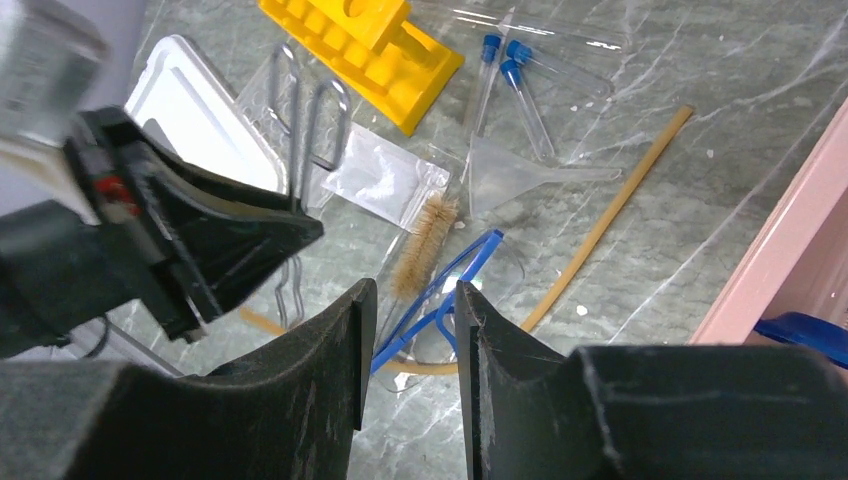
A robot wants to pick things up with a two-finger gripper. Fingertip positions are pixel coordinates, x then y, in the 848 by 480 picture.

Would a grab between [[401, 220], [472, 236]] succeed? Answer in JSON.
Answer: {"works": true}

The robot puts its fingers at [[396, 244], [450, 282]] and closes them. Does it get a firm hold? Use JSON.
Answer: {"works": true}

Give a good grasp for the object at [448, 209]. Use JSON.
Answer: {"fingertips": [[402, 238], [448, 263]]}

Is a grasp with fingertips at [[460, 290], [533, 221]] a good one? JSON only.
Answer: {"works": true}

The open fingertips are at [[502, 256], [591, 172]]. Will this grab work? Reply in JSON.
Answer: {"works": false, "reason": "finger_hits_object"}

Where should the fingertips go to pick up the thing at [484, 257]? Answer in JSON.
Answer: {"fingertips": [[492, 290], [498, 219]]}

